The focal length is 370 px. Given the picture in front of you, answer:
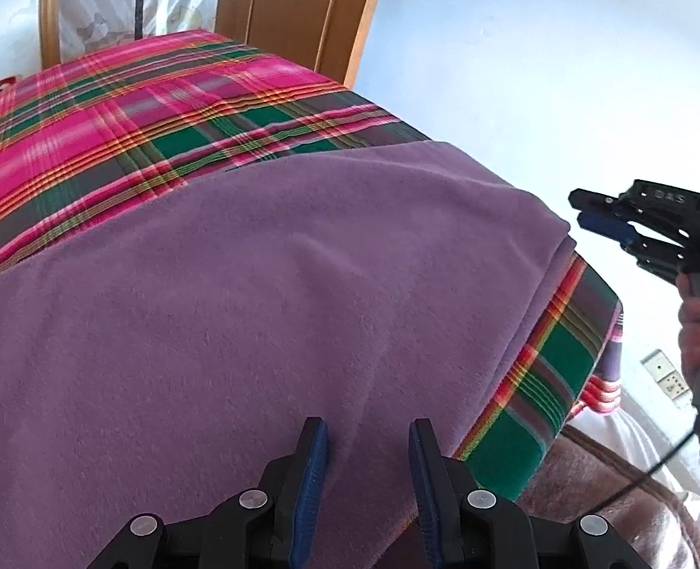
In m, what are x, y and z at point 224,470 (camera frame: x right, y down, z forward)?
(-0.041, 0.057, 0.101)

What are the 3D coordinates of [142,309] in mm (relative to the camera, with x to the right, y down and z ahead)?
(-81, 7, 128)

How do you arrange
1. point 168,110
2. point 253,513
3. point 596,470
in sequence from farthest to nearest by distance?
1. point 596,470
2. point 168,110
3. point 253,513

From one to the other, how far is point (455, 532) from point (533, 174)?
3.496 ft

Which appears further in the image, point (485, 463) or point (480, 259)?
point (480, 259)

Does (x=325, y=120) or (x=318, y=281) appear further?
(x=325, y=120)

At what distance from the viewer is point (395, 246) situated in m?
0.180

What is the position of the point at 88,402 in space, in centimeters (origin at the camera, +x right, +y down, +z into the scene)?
(-9.3, 3.7, 10.1)

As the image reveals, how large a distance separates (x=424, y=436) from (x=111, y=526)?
0.104 m

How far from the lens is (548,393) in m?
0.156

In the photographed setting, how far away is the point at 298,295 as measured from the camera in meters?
0.149

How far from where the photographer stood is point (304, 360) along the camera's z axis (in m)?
0.131

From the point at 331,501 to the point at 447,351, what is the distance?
0.077m

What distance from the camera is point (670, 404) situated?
0.871 m

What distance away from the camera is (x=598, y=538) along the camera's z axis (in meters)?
0.048

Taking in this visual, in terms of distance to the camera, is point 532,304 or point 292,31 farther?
point 292,31

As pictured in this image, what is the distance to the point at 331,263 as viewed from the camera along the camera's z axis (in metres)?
0.161

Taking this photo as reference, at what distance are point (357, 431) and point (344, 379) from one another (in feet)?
0.063

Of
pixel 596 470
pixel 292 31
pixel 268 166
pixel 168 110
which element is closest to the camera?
pixel 268 166

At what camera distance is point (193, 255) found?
149 millimetres

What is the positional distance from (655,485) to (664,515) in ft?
0.157

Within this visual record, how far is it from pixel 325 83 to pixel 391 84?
935mm

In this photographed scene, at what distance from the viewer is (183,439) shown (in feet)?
0.340
